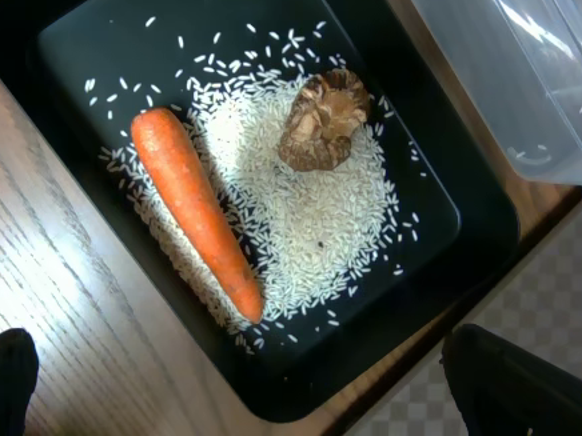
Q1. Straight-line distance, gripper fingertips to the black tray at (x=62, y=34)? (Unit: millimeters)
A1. It measures 222 millimeters.

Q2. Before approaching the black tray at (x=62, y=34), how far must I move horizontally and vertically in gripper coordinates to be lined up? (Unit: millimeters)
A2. Shift 103 millimeters left and 47 millimeters up.

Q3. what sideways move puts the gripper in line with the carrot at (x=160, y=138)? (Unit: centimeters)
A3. Best guess: 4.2 centimeters left.

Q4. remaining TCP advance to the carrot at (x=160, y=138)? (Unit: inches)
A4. 5.7 inches from the fingertips.

